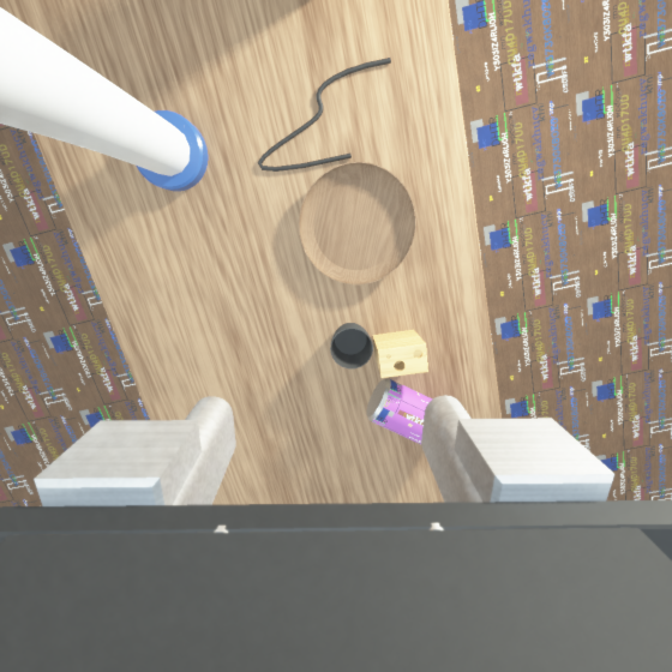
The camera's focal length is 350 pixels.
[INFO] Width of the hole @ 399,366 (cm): 1.5
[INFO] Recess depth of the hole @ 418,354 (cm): 0.5
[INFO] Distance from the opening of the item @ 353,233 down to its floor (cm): 1.6
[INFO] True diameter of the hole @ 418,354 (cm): 1.2
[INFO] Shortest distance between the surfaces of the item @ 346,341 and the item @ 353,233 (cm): 5.4
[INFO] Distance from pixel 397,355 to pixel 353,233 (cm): 17.5
